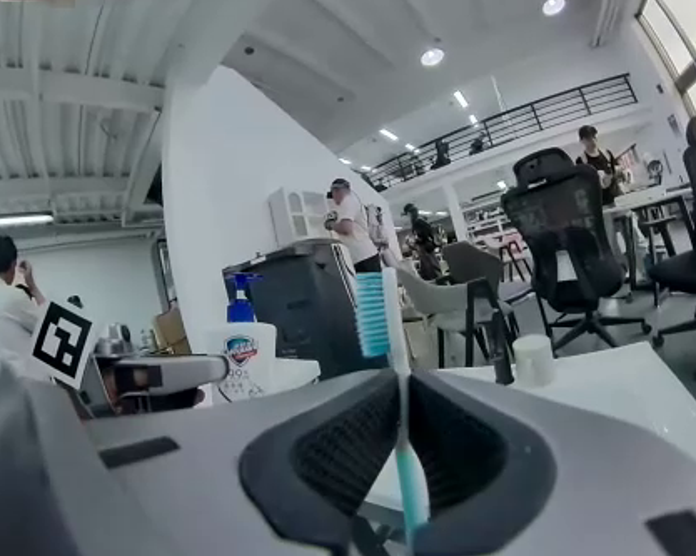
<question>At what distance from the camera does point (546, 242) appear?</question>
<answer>approx. 1.04 metres</answer>
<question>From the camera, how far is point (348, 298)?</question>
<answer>approx. 1.66 metres</answer>
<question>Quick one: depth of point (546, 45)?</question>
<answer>approx. 3.04 metres</answer>
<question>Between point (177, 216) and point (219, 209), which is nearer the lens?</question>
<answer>point (177, 216)</answer>
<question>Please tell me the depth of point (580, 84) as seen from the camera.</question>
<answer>approx. 2.96 metres</answer>
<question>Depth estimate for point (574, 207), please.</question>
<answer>approx. 0.82 metres</answer>
